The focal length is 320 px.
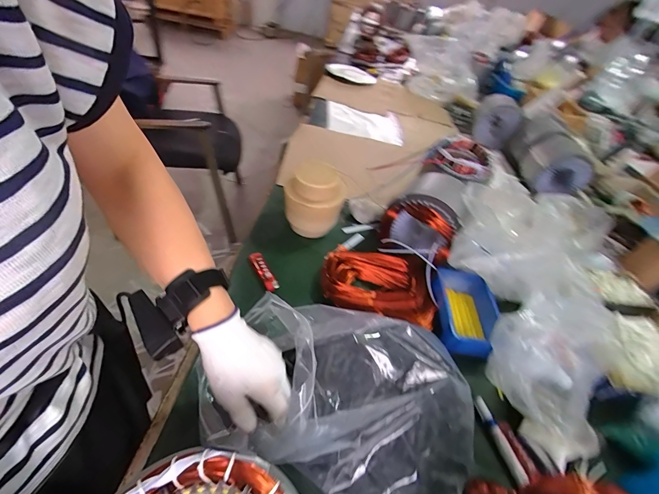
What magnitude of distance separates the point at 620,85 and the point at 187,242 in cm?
248.7

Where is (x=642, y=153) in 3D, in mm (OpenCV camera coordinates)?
(1349, -402, 1391)

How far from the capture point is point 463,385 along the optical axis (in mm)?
405

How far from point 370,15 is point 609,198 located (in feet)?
6.880

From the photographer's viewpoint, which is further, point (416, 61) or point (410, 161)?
point (416, 61)

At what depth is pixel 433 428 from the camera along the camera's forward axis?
36.0 cm

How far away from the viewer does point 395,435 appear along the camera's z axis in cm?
36.1

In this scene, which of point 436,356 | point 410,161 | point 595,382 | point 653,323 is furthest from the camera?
point 410,161

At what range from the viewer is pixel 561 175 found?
997mm

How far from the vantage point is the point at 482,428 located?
457mm

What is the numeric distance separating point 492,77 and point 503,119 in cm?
63.6

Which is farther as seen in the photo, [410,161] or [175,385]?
[410,161]

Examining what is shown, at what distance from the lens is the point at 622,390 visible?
19.89 inches

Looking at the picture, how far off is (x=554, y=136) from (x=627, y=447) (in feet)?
3.456

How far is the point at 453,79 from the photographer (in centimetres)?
151.1

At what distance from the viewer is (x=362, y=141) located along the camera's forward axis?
1.045m

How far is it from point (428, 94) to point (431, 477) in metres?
1.633

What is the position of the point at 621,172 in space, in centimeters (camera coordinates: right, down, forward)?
(110.5, -28.2, 122.0)

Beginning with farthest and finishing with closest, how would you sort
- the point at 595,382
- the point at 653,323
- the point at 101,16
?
the point at 653,323 > the point at 595,382 > the point at 101,16

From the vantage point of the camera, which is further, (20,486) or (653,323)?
(653,323)

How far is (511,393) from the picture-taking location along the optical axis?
1.485 feet

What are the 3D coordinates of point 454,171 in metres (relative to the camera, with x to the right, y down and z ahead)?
(0.279, -0.169, 0.720)

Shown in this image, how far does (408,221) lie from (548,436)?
1.257ft
